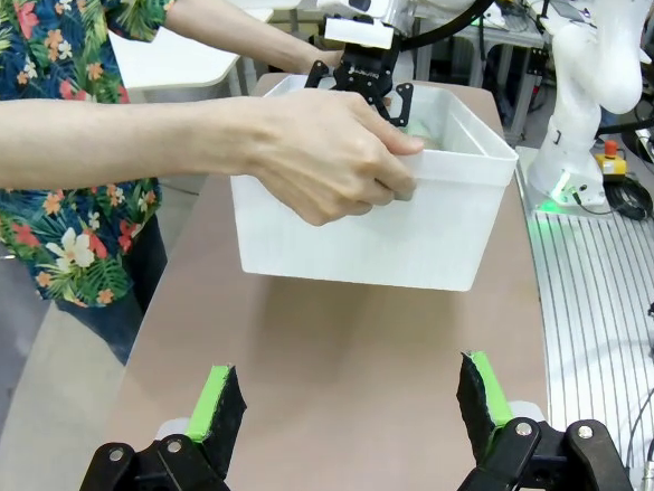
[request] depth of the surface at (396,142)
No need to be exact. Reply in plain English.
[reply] The depth is 31 centimeters.
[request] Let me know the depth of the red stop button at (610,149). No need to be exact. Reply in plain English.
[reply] Roughly 88 centimeters from the viewpoint.
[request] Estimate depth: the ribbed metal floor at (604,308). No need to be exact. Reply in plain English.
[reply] Roughly 71 centimeters.
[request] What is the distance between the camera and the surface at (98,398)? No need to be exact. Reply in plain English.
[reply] The surface at (98,398) sits about 138 centimeters away.
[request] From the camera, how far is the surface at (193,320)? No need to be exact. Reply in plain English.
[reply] 58 centimeters from the camera.
